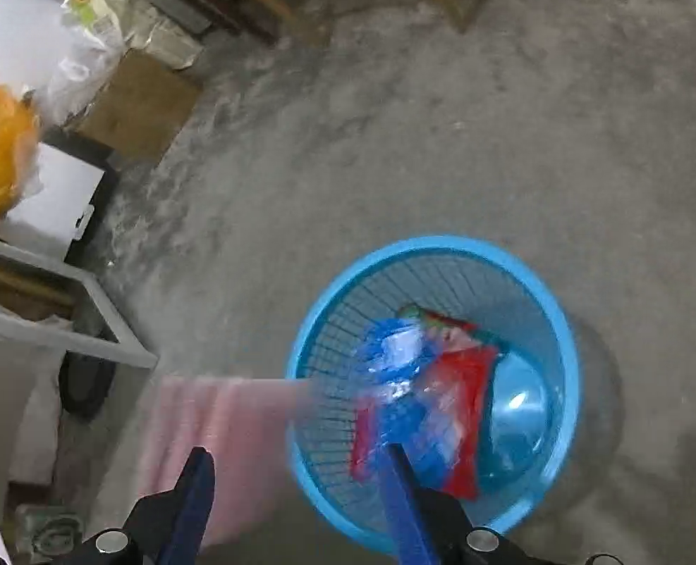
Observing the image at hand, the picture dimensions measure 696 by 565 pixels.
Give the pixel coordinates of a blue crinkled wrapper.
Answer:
(401, 375)

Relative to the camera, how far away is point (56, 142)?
1228 millimetres

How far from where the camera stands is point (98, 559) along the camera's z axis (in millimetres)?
59

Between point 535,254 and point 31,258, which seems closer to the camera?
point 535,254

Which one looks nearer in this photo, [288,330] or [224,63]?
[288,330]

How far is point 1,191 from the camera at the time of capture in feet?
3.777

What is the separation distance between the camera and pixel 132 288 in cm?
105.3

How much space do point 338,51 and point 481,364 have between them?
2.582ft

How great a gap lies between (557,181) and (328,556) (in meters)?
0.619

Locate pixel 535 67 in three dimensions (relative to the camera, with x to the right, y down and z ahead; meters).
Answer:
(0.318, -0.369, 0.618)

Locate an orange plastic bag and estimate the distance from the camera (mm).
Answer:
[0,150], 1120 mm

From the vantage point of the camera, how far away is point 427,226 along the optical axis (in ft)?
2.088

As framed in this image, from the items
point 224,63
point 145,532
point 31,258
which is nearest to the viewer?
point 145,532

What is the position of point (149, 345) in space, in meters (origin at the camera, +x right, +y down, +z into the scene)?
(-0.460, 0.138, 0.929)

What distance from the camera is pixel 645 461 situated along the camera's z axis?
37.9 cm

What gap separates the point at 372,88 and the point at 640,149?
1.656 ft

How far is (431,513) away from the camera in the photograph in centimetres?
8.3

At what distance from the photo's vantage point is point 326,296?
16.85 inches

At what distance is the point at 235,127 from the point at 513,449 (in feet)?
3.071
